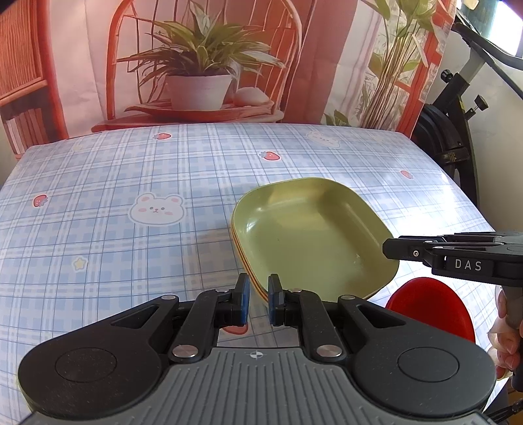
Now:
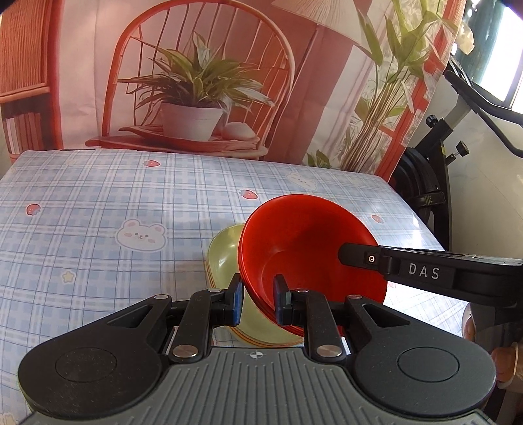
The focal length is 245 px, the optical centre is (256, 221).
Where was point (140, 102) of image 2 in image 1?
[143, 78]
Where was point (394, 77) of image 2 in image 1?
[404, 31]
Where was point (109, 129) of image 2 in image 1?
[114, 112]
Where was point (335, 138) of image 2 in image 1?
[352, 96]
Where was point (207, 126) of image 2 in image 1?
[217, 94]
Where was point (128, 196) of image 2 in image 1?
[140, 171]
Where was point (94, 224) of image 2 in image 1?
[105, 204]
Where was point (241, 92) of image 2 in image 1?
[248, 56]
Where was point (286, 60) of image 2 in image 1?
[291, 19]
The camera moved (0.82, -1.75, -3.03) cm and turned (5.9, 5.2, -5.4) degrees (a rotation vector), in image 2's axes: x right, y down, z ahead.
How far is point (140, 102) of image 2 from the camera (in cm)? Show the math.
Same point in image 1: (143, 78)
Lens distortion: too large to triangulate
Depth by eye ≈ 44.7 cm
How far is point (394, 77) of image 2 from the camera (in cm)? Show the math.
Same point in image 1: (404, 31)
Lens distortion: too large to triangulate
Depth by eye ≈ 53.2 cm
